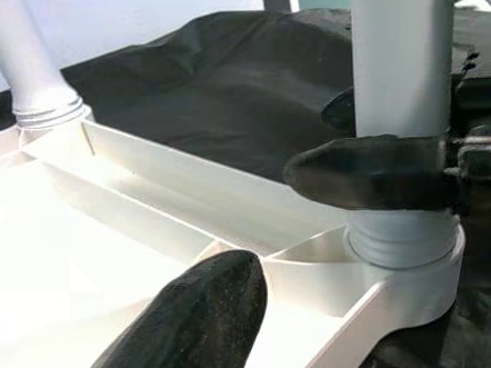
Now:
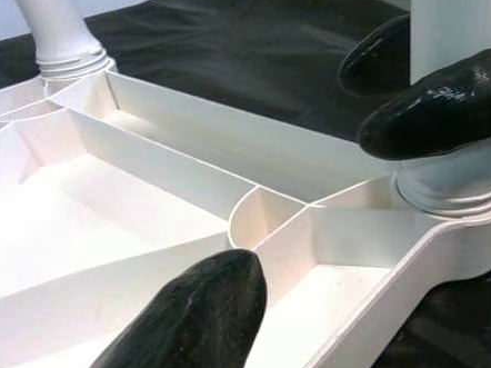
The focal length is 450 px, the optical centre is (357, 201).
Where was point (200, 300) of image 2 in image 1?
on the gripper
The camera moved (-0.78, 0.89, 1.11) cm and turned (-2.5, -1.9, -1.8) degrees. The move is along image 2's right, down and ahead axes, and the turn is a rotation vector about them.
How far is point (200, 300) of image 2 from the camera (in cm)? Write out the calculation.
Same point in image 1: it moves with the camera, so can't triangulate
Depth: about 7.2 cm
